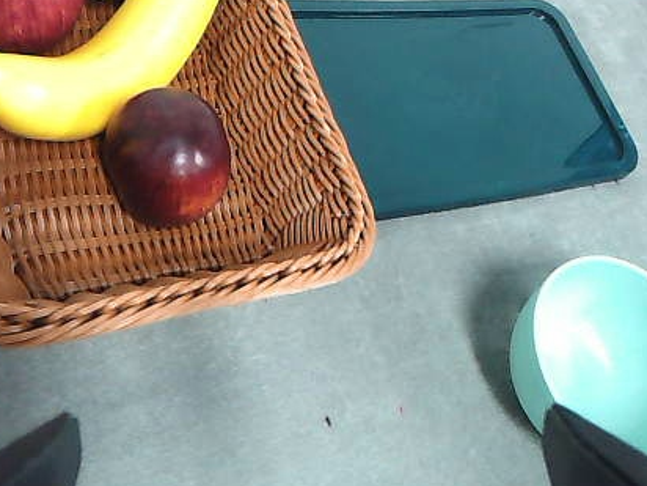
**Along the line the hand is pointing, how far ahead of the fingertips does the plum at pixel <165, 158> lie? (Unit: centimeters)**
20.9

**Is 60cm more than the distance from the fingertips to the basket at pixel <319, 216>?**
Yes.

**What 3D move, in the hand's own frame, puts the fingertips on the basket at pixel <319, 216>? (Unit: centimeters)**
right 0.1, down 3.6, forward 24.2

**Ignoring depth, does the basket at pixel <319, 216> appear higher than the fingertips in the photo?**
Yes.

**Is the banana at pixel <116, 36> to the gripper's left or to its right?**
left

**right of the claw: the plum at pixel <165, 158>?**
No.

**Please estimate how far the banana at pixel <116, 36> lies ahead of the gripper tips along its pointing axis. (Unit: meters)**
0.263

